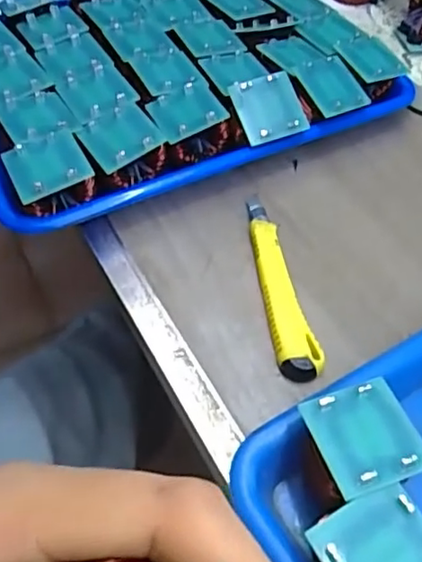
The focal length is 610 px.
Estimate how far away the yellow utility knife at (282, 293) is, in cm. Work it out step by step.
Opposite edges: (246, 203), (311, 379)
True size across the view ≈ 11.8 cm
Size in pixels = √((311 - 246)² + (379 - 203)²) = 188 px
Depth = focal length × true size / size in pixels = 610 × 11.8 / 188 = 38.3 cm
